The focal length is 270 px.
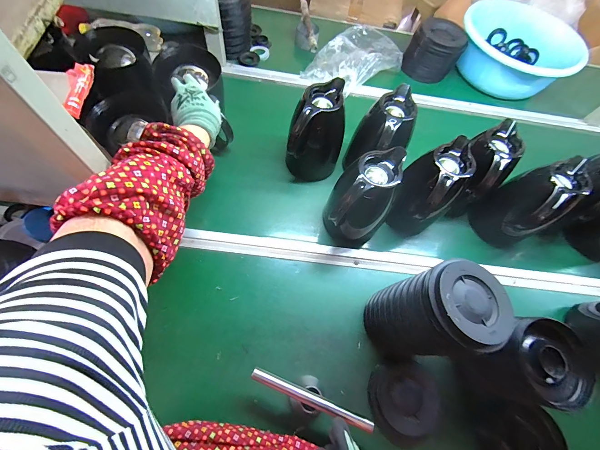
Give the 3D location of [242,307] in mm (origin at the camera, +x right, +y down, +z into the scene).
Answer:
(-112, 160, 533)

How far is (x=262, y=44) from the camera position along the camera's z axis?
2.873ft

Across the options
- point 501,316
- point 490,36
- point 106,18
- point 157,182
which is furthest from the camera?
point 490,36

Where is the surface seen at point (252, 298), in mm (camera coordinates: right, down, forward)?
(-94, 146, 541)

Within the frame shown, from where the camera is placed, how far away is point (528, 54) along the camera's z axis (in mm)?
976

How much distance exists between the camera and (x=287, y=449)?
0.415m

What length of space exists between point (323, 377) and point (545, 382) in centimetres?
33.7

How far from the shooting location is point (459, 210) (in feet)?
2.267

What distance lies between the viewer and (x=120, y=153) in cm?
34.5

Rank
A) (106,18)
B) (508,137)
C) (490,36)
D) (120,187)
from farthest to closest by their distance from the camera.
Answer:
(490,36) → (106,18) → (508,137) → (120,187)

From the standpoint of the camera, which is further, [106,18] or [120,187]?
[106,18]

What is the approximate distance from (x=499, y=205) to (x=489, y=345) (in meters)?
0.436

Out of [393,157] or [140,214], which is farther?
[393,157]

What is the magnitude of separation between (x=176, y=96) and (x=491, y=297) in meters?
0.579

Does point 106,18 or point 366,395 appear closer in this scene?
point 366,395

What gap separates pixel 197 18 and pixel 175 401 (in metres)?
0.857

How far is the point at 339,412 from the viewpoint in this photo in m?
0.430

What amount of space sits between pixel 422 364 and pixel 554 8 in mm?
1664

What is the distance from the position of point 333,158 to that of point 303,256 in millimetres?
244

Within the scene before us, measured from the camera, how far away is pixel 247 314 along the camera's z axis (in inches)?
20.80

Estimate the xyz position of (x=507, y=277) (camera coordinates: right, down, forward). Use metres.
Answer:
(0.488, 0.122, 0.642)

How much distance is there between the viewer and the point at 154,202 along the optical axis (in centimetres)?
31.4

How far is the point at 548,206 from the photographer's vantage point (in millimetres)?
497
